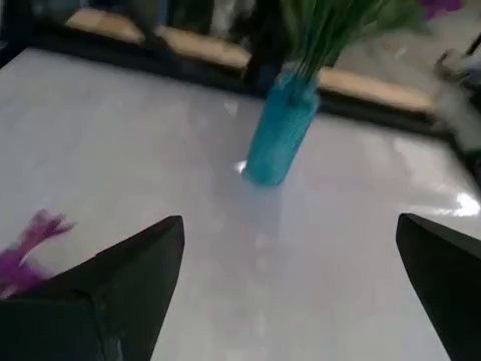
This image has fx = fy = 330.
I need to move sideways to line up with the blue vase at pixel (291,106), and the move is 1.0 inches right.
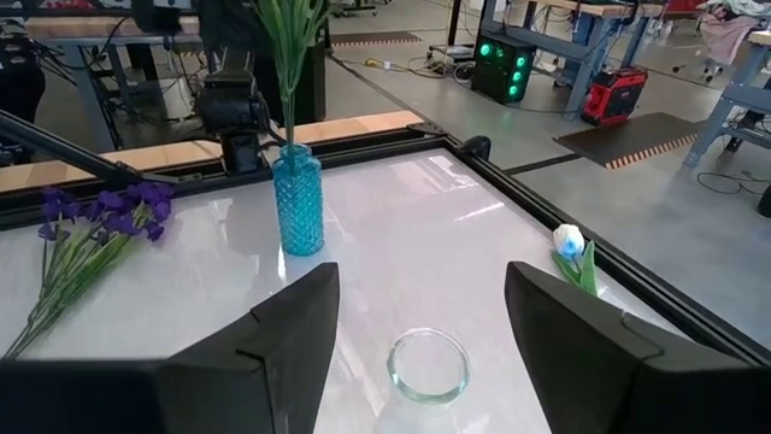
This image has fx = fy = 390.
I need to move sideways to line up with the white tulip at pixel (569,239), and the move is 8.9 inches right.
